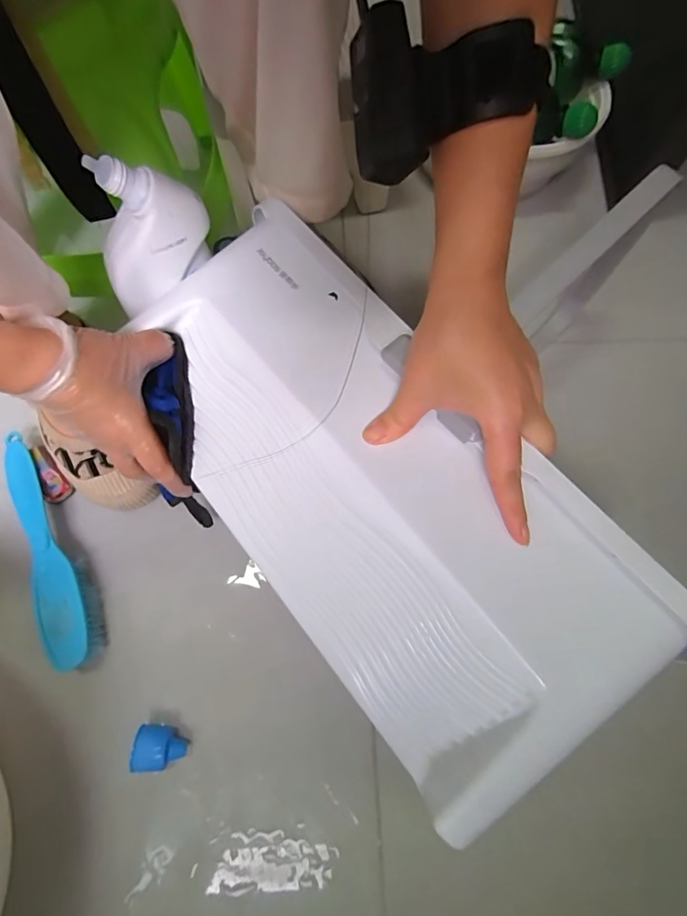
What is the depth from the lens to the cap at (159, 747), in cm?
36.3
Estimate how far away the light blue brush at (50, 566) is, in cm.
41.4
